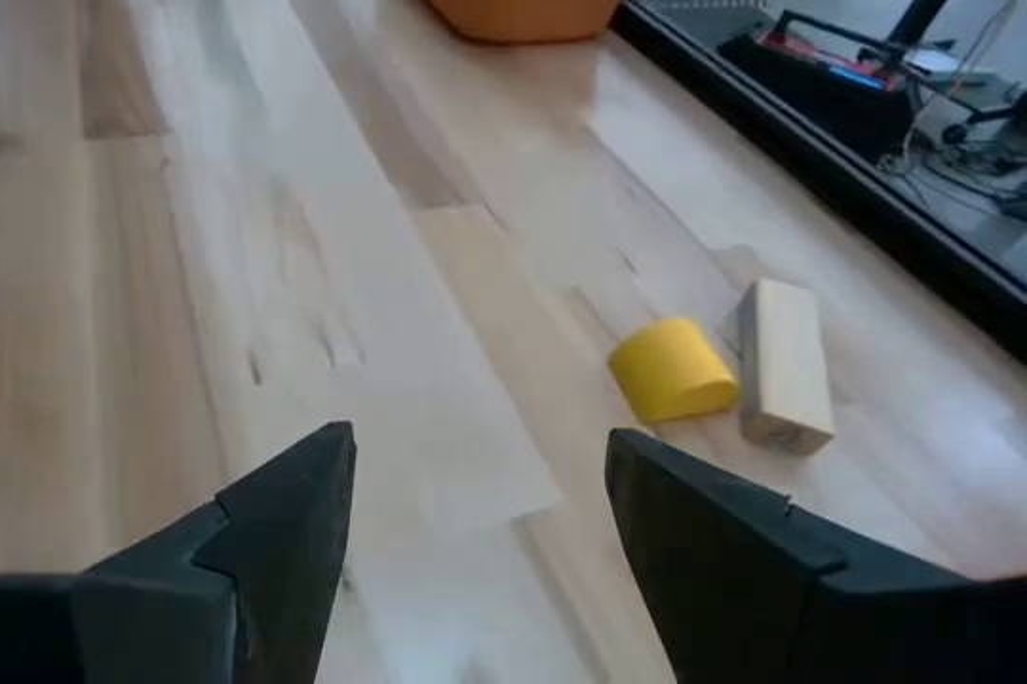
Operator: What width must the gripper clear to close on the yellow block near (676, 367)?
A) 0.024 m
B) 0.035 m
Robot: B)
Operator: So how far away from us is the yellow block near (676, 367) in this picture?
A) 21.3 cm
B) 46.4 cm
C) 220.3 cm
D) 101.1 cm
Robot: A)
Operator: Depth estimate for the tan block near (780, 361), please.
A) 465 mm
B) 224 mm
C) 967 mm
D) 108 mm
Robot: B)
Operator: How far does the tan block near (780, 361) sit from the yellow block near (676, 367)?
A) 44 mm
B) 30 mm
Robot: A)
